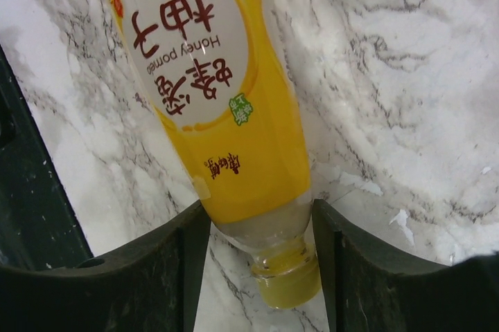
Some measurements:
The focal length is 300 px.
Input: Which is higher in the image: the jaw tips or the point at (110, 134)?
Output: the point at (110, 134)
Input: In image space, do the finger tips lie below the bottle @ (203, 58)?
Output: yes
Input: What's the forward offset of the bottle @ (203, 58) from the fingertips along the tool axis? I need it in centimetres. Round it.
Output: 1
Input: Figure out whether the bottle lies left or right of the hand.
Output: left
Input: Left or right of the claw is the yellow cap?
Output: right
